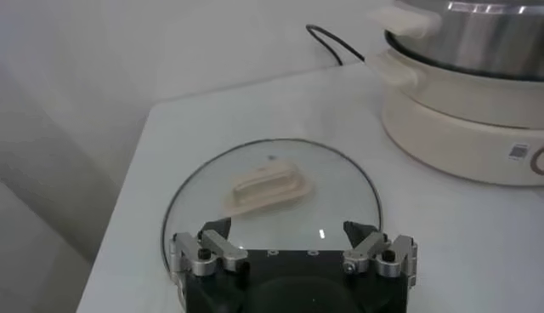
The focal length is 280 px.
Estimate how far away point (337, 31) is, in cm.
62.3
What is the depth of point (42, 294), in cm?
56.6
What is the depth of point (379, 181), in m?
0.376
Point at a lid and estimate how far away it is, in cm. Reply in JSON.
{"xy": [290, 187], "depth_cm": 34.7}
